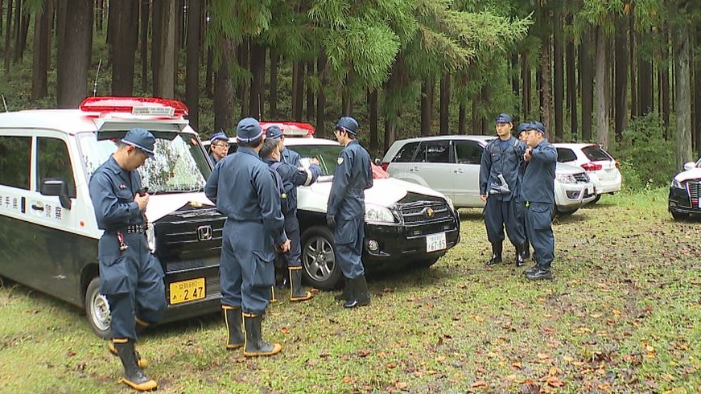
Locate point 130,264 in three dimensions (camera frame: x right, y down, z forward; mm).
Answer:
(-1607, 489, 4741)

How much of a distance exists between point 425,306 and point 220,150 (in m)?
3.31

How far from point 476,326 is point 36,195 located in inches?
178

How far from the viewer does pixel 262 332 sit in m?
6.13

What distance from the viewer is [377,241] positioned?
7.21m

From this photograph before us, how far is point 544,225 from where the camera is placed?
7693 millimetres

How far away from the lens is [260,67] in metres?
15.7

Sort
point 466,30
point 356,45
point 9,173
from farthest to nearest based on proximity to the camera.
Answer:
1. point 466,30
2. point 356,45
3. point 9,173

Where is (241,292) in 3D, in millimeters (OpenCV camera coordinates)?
(-896, 785, 5347)

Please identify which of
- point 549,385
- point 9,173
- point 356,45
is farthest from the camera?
point 356,45

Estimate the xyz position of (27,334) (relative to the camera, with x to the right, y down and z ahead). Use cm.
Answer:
(-305, 129, 617)

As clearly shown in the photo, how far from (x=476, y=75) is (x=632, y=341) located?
14.3m

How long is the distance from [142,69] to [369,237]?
26958 millimetres

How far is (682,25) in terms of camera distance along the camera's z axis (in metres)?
20.9

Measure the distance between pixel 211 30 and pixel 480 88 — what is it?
387 inches

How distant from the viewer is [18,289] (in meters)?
7.57

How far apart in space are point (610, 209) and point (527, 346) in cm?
1084

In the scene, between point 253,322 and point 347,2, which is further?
point 347,2

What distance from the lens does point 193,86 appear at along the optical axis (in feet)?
59.6

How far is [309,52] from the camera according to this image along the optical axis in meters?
13.7

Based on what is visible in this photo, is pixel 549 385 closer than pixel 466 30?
Yes

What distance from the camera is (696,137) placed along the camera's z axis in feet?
105

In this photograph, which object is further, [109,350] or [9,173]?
[9,173]
